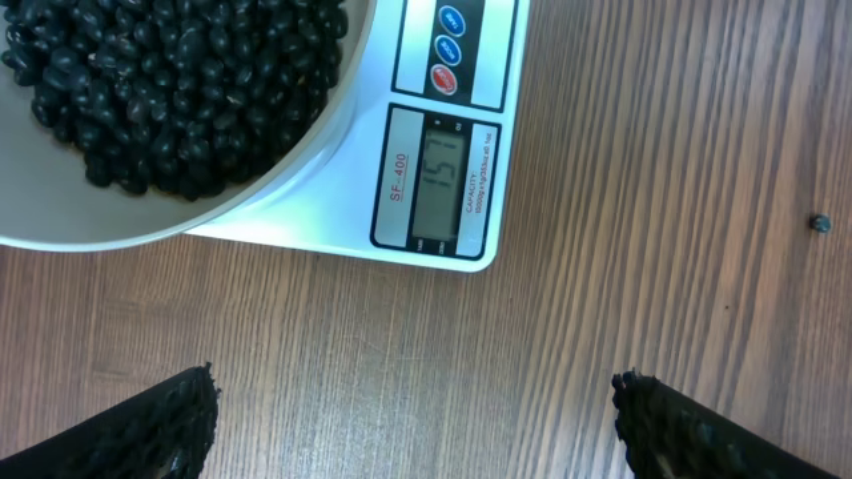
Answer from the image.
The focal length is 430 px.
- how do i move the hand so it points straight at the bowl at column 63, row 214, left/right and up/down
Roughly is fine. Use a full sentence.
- Along its own axes, the gripper should go toward the bowl at column 63, row 214 by 13 centimetres left and 1 centimetre up.
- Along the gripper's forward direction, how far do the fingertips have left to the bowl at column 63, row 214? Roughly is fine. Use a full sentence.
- The axial distance from the jaws to the bowl at column 63, row 214 is 7 centimetres.
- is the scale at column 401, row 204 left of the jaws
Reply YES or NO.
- YES
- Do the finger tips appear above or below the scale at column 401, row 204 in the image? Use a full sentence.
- In the image, the finger tips are below the scale at column 401, row 204.
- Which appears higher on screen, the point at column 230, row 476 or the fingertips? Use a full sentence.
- The fingertips are higher in the camera image.
